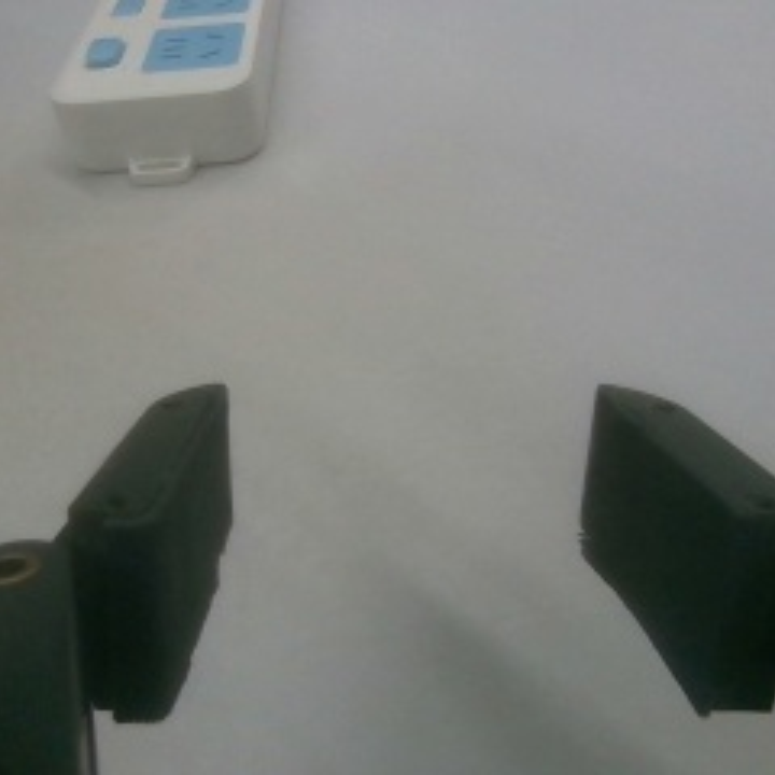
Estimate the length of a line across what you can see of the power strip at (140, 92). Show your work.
Real span ≈ 7.4 cm
Endpoints: (53, 92), (269, 92)
Apparent span = 269 − 53 = 216 px
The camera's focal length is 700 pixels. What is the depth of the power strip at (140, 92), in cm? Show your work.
Depth = focal length × real span ÷ apparent span = 700 × 7.4 ÷ 216 = 24.0 cm
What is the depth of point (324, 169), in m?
0.247
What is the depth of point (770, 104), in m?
0.254
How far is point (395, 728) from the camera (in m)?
0.130
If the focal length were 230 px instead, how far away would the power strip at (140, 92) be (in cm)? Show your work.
Depth = focal length × real span ÷ apparent span = 230 × 7.4 ÷ 216 = 7.9 cm
